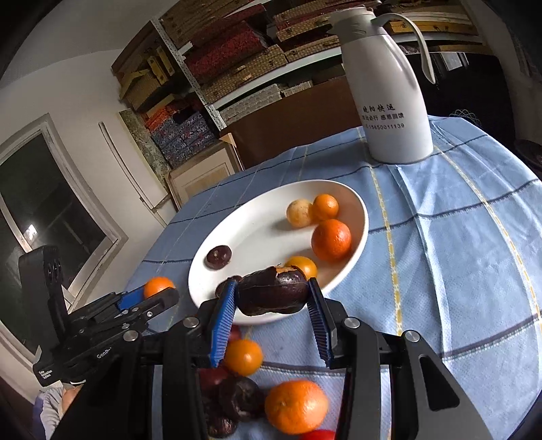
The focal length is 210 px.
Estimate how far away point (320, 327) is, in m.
0.078
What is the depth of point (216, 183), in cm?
70.8
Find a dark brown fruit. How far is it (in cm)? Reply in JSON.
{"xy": [275, 289], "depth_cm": 10.1}
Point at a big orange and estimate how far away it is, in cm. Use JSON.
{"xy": [296, 405], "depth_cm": 10.2}
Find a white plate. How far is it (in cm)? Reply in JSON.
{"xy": [260, 237], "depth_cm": 33.2}
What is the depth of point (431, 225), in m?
0.193
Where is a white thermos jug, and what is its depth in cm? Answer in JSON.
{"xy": [381, 77], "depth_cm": 22.9}
